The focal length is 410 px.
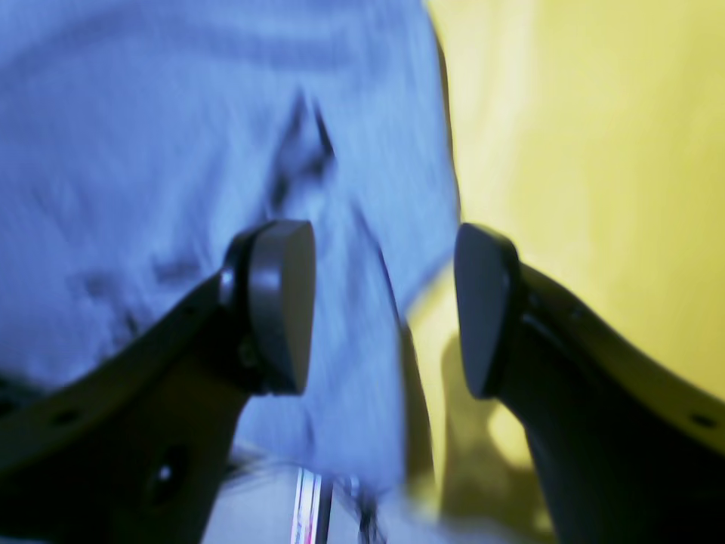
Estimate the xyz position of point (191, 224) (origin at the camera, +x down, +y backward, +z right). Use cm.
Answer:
(-3.1, -27.1, -11.0)

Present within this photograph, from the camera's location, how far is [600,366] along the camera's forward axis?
0.061 meters

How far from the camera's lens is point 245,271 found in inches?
3.41

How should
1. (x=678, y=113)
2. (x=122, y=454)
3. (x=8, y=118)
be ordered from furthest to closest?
(x=8, y=118), (x=678, y=113), (x=122, y=454)

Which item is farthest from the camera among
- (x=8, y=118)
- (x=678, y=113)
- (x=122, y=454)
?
(x=8, y=118)

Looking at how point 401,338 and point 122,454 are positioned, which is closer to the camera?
point 122,454

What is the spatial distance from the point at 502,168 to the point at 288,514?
0.234 meters

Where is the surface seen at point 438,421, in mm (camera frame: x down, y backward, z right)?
(83, -228, 42)

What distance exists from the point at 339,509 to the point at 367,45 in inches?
10.94

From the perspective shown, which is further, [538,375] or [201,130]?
[201,130]

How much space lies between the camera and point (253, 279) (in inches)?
3.34

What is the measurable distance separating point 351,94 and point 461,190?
0.093 metres

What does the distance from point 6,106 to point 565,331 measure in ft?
1.330

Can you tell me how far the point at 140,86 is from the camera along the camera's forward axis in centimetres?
29.1

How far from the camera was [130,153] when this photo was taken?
28.7 cm

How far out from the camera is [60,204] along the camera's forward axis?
293 millimetres

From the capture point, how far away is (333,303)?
0.811 feet

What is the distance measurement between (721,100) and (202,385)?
0.291 metres

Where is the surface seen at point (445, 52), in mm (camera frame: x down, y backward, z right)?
(-134, -250, 51)

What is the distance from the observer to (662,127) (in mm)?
223

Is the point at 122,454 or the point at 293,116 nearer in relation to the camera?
the point at 122,454

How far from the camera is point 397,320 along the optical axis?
238 millimetres

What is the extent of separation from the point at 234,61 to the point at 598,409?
0.974 ft
